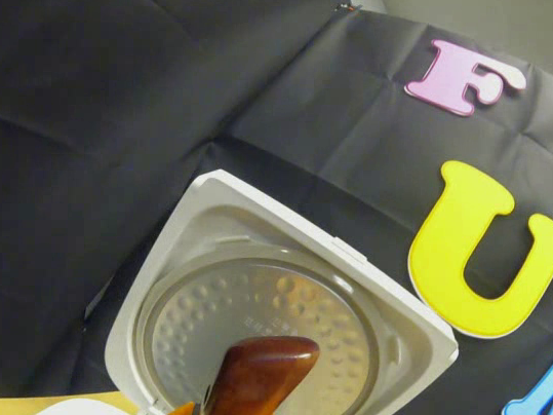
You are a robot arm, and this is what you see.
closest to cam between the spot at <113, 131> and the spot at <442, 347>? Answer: The spot at <442, 347>.
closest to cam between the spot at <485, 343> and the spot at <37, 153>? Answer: The spot at <485, 343>.
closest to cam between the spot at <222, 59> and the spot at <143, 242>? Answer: The spot at <143, 242>.
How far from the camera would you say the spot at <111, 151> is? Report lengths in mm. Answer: About 682 mm.
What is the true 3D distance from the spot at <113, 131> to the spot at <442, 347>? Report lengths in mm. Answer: About 774 mm.
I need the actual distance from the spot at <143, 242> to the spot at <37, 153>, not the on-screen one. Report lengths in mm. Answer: About 365 mm.
